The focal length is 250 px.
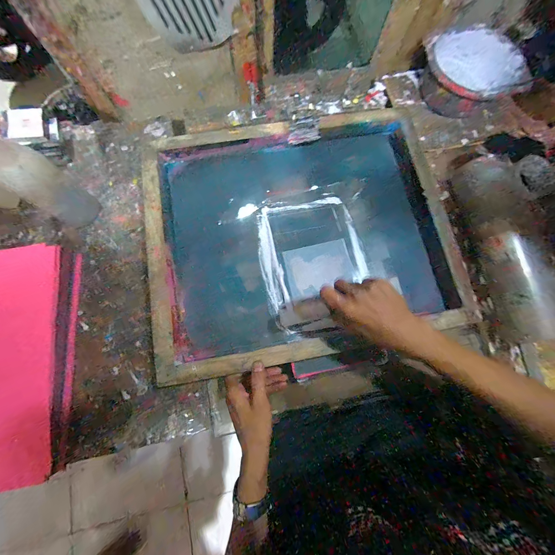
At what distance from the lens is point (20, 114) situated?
45.3 cm

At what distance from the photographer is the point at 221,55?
1.663ft

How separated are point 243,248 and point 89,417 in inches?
14.49

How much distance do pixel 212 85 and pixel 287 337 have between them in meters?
0.57

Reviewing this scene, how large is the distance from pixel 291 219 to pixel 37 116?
0.51 meters

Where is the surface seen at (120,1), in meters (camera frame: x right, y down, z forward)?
(-0.254, -0.445, 0.401)

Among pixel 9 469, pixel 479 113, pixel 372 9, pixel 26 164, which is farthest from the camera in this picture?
pixel 372 9

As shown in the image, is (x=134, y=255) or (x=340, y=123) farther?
(x=340, y=123)

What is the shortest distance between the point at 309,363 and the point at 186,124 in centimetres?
55.8

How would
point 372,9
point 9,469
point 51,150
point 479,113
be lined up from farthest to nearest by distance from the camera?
point 372,9 → point 479,113 → point 51,150 → point 9,469

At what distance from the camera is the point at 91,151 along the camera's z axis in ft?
1.64

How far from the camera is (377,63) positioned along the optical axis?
675mm

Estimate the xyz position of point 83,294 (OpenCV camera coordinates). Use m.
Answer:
(-0.343, 0.030, 0.441)

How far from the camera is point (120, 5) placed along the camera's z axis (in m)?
0.41

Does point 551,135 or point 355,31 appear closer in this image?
point 551,135

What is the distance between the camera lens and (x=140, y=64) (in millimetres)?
490

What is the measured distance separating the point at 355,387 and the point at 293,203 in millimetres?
362

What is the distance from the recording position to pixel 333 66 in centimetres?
71.4

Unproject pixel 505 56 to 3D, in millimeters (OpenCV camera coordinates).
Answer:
(486, -469, 530)

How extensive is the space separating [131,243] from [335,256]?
38.9 cm

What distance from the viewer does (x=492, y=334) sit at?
45.5 centimetres

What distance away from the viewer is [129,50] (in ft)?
1.53

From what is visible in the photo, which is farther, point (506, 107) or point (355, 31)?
point (355, 31)
